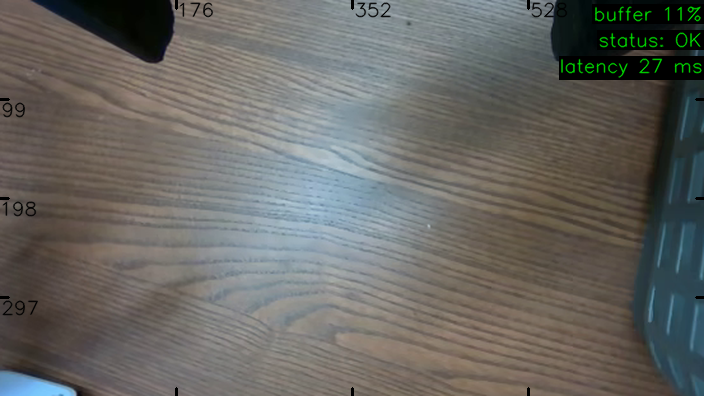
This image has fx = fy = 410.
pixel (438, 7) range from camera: 29.5cm.
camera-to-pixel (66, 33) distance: 34.7cm.
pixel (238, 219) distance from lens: 31.8cm.
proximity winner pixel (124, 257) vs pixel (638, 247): Pixel (638, 247).
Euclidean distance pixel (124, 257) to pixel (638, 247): 38.0cm.
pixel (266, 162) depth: 31.5cm.
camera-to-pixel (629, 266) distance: 27.2cm.
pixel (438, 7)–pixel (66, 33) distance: 30.4cm.
